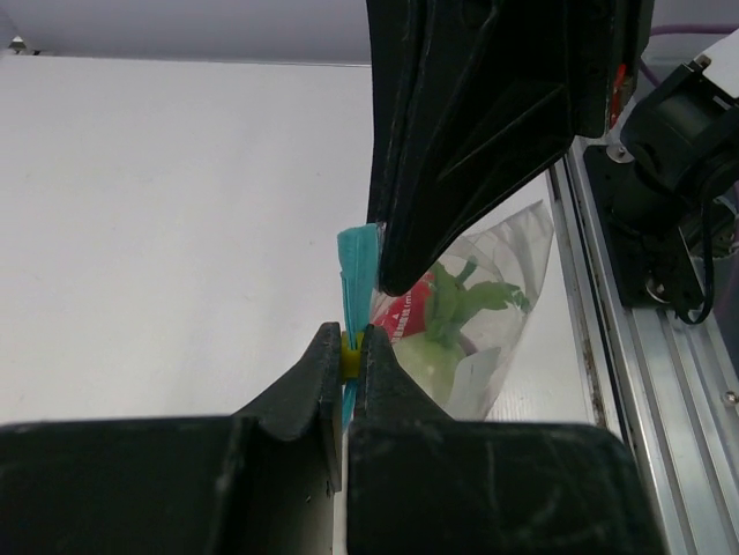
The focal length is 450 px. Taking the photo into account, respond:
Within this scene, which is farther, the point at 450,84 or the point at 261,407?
the point at 450,84

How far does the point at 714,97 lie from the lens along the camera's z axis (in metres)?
0.324

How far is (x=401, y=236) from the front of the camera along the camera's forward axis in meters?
0.133

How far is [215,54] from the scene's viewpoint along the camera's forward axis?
2.068 ft

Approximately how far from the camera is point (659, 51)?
1.926ft

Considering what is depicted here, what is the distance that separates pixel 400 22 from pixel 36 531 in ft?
0.416

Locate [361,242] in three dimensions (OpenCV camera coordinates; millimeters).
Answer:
(-3, -12, 132)

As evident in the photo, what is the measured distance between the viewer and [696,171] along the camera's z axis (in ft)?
1.108

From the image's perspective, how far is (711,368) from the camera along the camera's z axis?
0.372m

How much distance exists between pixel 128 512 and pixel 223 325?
378 millimetres

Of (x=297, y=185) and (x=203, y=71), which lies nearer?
(x=297, y=185)

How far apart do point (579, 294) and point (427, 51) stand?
13.95 inches

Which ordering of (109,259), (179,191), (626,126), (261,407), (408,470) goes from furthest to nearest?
1. (179,191)
2. (109,259)
3. (626,126)
4. (261,407)
5. (408,470)

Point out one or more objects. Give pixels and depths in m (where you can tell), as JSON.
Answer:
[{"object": "red label", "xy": [398, 315]}, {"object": "zipper", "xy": [359, 260], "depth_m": 0.133}, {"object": "radish", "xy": [445, 322]}]

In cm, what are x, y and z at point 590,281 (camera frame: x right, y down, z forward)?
(20.6, -0.2, 42.4)

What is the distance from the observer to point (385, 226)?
13.7cm

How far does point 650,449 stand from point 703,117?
0.817ft

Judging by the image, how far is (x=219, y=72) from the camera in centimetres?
57.8
